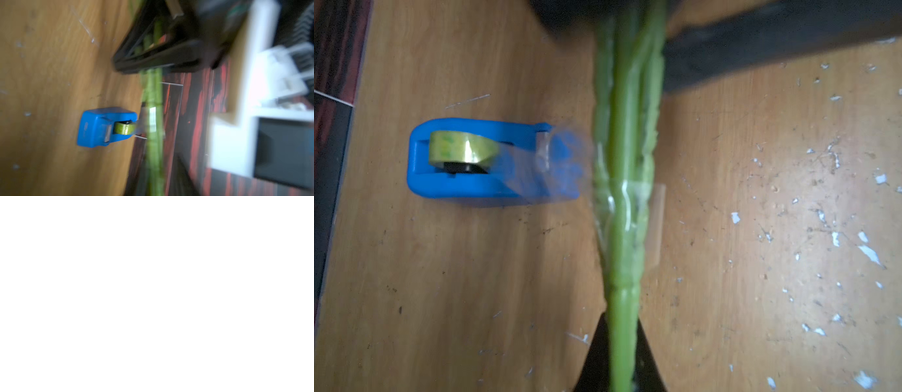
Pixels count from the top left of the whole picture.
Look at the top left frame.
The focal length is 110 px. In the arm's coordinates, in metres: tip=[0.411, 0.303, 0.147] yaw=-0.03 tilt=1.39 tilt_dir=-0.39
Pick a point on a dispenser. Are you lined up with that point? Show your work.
Dispenser: pixel (95, 128)
Spot straight below the gripper: (33, 129)
Error right in the picture: about 0.035 m
Error up in the picture: about -0.051 m
Picture right, in the arm's axes = (cos(yaw), sin(yaw)) = (cos(-0.03), sin(-0.03)) = (1.000, -0.030)
Picture up, in the arm's axes = (-sin(yaw), cos(yaw)) = (0.030, 1.000)
Move = error right * picture right + error up * picture up = 0.035 * (1.000, -0.030) + (-0.051) * (0.030, 1.000) = (0.033, -0.052) m
Goal = tip + move = (0.411, 0.303) + (0.033, -0.052) = (0.444, 0.251) m
Distance to move = sqrt(0.033^2 + (-0.052)^2) = 0.062 m
Lined up (within 0.02 m)? 0.062 >= 0.02, so no
